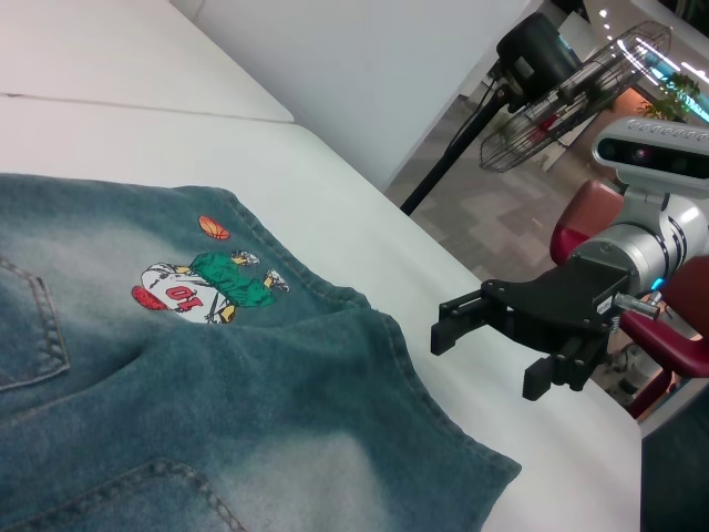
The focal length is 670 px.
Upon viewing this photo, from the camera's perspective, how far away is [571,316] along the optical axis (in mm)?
423

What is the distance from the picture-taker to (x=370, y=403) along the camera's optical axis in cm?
45.6

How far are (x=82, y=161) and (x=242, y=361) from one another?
8.54 inches

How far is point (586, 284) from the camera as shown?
456mm

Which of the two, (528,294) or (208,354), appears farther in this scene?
(528,294)

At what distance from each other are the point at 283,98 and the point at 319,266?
1.416ft

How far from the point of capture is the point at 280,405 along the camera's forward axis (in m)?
0.390

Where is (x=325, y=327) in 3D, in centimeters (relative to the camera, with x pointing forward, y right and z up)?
(47.4, -1.5, -4.1)

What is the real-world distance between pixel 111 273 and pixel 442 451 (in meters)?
0.246

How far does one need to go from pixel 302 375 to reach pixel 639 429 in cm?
50.1

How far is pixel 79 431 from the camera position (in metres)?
0.285

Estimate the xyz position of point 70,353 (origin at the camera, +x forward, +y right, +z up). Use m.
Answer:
(0.326, -0.133, -0.040)

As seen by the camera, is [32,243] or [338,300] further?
[338,300]

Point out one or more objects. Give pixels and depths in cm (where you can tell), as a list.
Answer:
- hem [443,421]: 49.0 cm
- floor fan [576,78]

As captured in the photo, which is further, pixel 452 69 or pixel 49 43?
pixel 452 69

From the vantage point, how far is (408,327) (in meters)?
0.606

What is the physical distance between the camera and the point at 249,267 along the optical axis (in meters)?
0.507

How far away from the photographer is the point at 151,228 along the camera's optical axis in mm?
463
